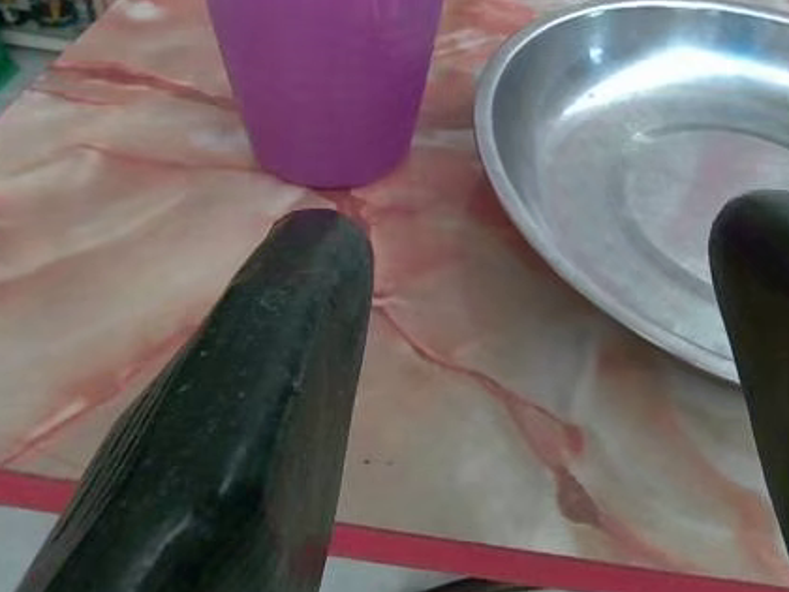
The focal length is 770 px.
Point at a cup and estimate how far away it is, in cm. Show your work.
Position in the image: (322, 17)
Edge pixels: (213, 26), (438, 26)
Span in the image = 438 − 213 = 225 px
Real span ≈ 6.2 cm
Depth = focal length × real span / span in the image = 770 × 6.2 / 225 = 21.2 cm
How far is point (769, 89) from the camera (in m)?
0.298
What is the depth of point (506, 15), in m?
0.349
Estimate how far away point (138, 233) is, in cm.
22.5
